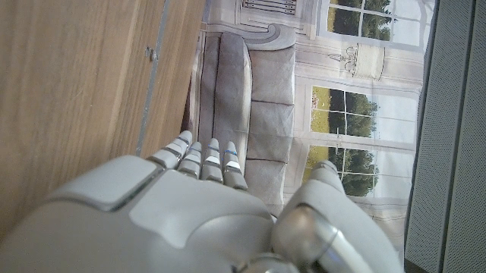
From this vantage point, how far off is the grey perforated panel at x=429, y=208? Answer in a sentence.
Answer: The distance from the camera to the grey perforated panel at x=429, y=208 is 1.095 metres.
